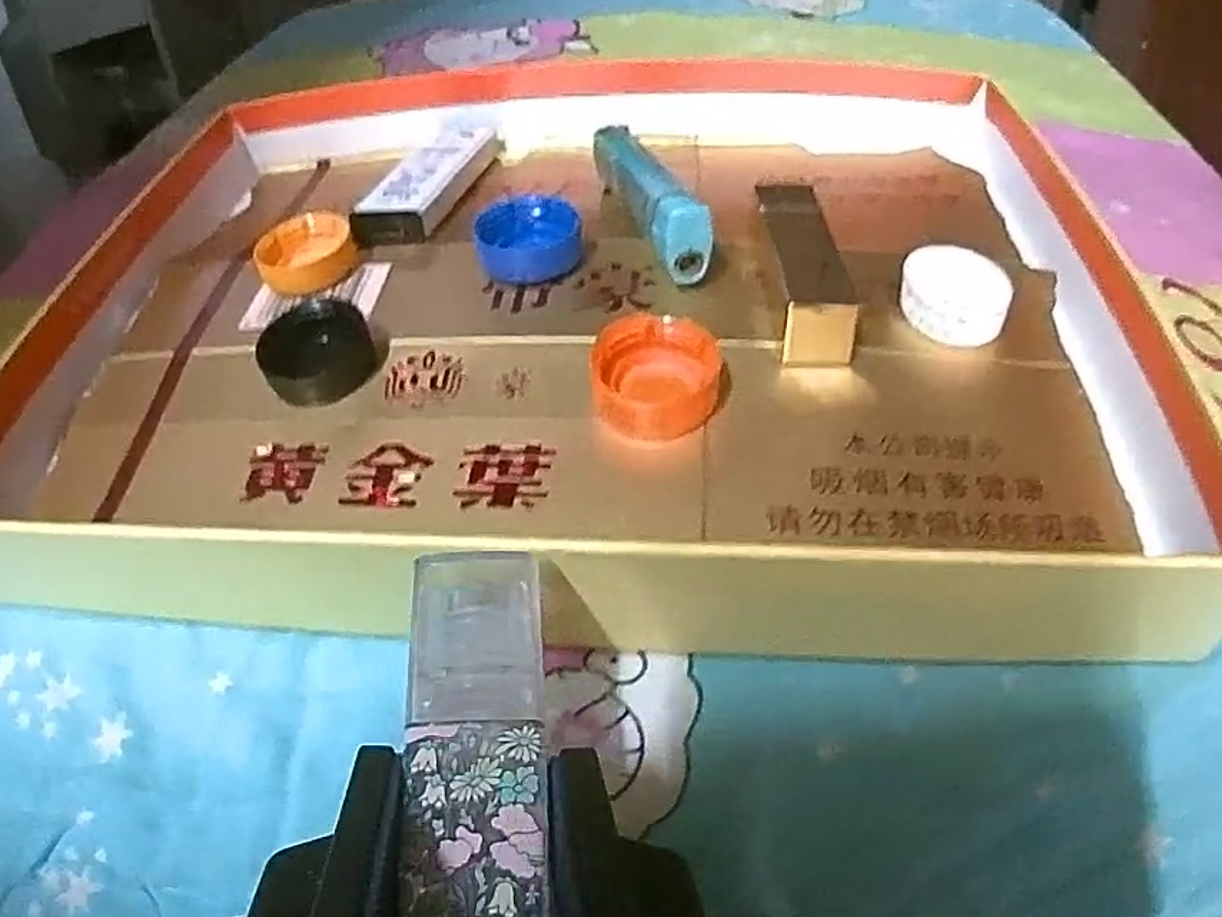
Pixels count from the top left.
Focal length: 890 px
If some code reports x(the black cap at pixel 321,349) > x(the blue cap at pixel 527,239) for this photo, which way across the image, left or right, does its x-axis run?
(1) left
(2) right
(1)
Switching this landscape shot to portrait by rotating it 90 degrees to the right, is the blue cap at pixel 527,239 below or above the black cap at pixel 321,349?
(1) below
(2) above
(1)
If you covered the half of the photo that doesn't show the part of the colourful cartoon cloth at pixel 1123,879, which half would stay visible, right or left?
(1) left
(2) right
(2)
